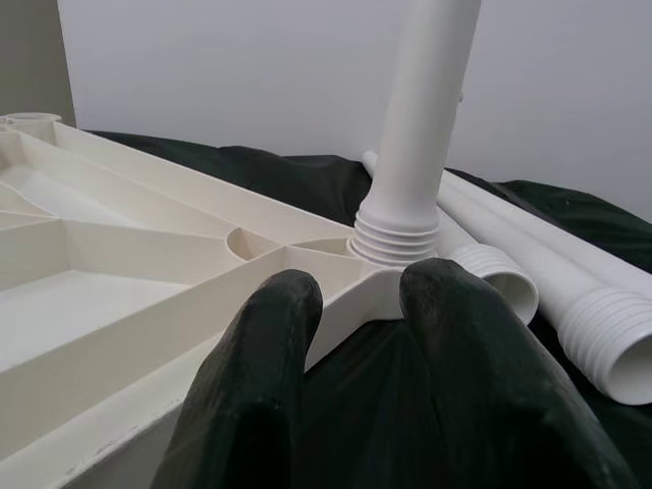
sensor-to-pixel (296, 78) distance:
0.552 metres
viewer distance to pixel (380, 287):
0.222 metres
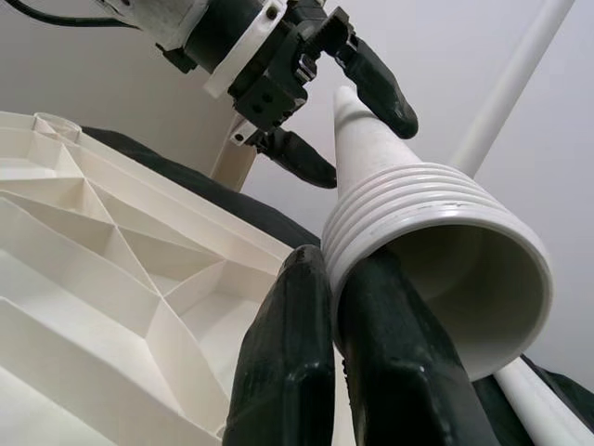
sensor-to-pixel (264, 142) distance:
0.273 metres
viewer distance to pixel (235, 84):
0.200 metres
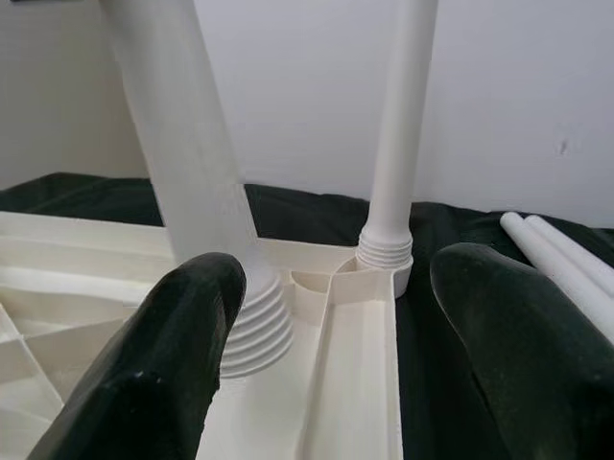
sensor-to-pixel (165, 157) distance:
0.165 metres
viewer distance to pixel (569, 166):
0.508 metres
